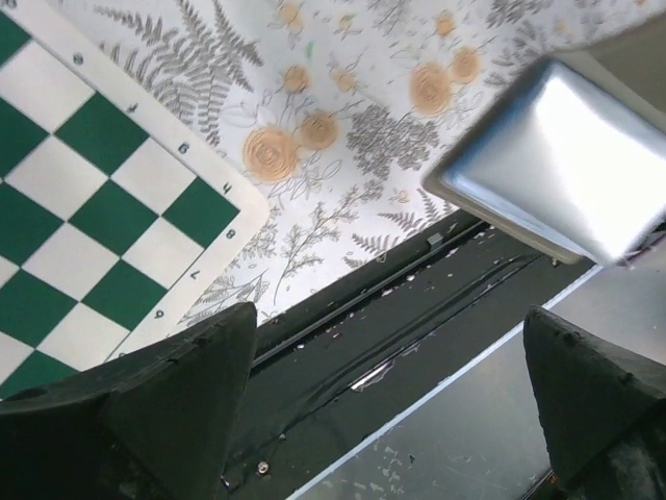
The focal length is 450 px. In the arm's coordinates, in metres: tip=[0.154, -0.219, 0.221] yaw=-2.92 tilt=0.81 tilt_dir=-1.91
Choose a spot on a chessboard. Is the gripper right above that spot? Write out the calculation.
Chessboard: pixel (106, 216)
Where the gripper would land: (248, 227)
Offset right in the image ≈ -0.087 m
Offset up in the image ≈ 0.013 m
Image right, in the arm's axes = (cos(yaw), sin(yaw)) = (cos(-2.92), sin(-2.92)) = (-0.976, -0.220)
Image up, in the arm's axes = (-sin(yaw), cos(yaw)) = (0.220, -0.976)
Move = offset right × image right + offset up × image up = -0.087 × (-0.976, -0.220) + 0.013 × (0.220, -0.976) = (0.088, 0.006) m
Target = tip + move = (0.154, -0.219) + (0.088, 0.006) = (0.242, -0.213) m
Distance to move = √(0.088² + 0.006²) = 0.088 m
Lined up (within 0.02 m)? 0.088 ≥ 0.02, so no
